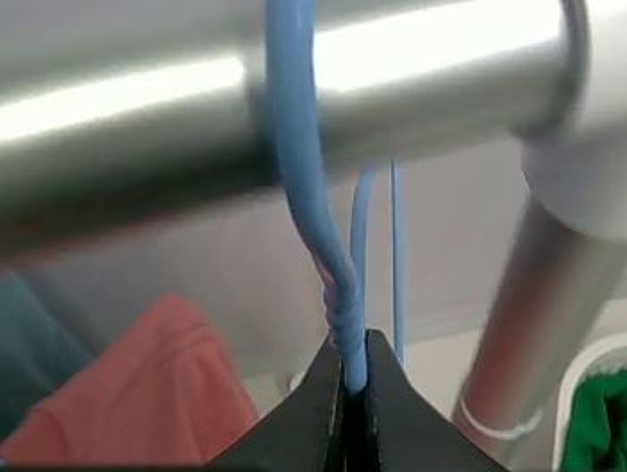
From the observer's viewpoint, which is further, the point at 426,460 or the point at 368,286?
the point at 368,286

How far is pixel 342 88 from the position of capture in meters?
0.07

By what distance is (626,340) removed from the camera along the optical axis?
1.680 ft

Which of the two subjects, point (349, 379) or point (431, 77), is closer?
point (431, 77)

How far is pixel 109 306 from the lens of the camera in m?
0.49

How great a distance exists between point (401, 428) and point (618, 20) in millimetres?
57

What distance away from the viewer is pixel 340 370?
4.70 inches

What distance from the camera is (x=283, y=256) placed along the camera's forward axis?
1.626 feet

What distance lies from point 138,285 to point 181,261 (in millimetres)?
36

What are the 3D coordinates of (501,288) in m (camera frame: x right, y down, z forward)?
(0.037, 0.010, 0.136)

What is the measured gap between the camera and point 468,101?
6.7cm

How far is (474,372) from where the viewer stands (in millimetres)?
166

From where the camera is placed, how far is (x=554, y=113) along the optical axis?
0.07 meters

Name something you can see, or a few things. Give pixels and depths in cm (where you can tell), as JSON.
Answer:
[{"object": "blue hanger", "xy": [295, 97]}, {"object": "rail", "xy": [54, 133], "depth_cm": 5.8}]

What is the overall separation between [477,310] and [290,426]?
560 millimetres

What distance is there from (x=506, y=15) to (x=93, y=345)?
0.51 meters

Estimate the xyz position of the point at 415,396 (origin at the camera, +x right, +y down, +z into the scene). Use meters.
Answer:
(0.016, 0.025, 0.106)

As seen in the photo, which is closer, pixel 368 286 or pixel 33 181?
pixel 33 181
